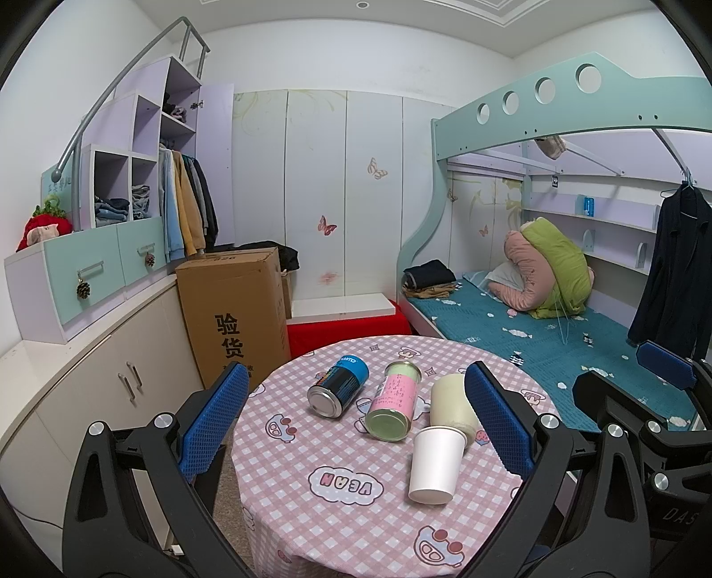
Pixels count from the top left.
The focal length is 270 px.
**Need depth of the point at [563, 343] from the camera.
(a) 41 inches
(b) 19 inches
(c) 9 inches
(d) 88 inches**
a

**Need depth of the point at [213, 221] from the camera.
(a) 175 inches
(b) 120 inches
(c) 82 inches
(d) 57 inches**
d

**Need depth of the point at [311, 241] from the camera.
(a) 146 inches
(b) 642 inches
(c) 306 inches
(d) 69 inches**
d

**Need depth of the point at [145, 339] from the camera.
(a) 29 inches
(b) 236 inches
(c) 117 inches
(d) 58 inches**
a

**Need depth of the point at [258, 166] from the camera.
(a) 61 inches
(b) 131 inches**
a

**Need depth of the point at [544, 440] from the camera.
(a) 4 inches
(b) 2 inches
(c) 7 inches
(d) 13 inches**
b

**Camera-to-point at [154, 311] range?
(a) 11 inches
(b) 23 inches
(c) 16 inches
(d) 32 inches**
d

